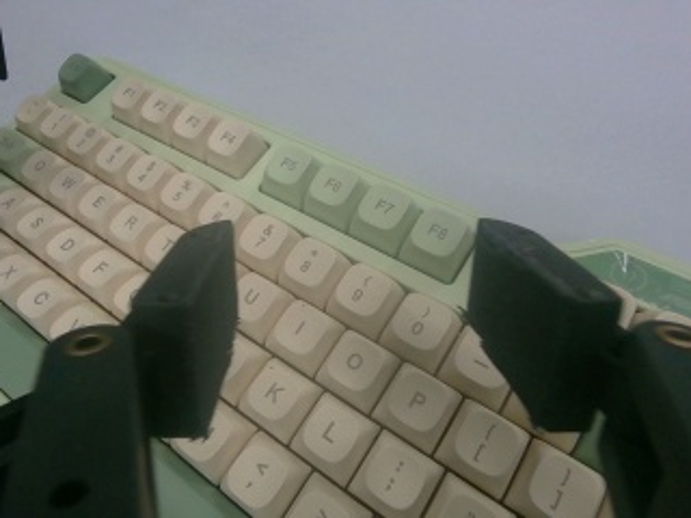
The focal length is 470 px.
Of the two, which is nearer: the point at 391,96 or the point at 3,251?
the point at 3,251

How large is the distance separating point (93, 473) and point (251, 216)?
11.3 cm

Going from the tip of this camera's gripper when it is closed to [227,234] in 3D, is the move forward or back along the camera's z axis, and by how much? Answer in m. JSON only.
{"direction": "back", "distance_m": 0.019}

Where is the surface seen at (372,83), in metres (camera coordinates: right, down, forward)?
(0.014, -0.090, 0.241)

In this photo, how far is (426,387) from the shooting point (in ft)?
0.404

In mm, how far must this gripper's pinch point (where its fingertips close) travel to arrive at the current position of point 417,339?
27

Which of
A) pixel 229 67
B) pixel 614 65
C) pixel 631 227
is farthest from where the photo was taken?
pixel 229 67

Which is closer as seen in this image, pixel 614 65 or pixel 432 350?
pixel 432 350

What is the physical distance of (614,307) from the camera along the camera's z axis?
0.072m

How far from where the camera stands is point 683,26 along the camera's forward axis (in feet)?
0.802

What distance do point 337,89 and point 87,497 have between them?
22.6 cm

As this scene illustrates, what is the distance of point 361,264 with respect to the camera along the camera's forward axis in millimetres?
140

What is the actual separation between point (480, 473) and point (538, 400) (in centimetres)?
4.4

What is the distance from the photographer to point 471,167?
20.6cm

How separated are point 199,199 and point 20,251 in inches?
2.72

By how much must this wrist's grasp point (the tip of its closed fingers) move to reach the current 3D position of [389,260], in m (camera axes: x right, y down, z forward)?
(0.011, -0.006, 0.035)

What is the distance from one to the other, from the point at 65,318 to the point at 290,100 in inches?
5.95

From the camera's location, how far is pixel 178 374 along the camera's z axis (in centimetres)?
7.1

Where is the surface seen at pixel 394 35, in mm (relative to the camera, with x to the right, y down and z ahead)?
(27, -124, 262)

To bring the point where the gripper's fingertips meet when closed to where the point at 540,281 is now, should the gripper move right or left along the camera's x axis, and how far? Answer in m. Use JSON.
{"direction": "right", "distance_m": 0.029}

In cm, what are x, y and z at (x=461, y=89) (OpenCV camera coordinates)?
(5.6, -8.3, 23.3)

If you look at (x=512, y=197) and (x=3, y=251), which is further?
(x=512, y=197)

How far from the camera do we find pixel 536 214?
0.190 meters

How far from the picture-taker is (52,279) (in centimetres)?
15.4

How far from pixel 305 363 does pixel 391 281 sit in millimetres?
34

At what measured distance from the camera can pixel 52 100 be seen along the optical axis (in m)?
0.209

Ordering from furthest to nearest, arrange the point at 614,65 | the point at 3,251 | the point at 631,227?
1. the point at 614,65
2. the point at 631,227
3. the point at 3,251
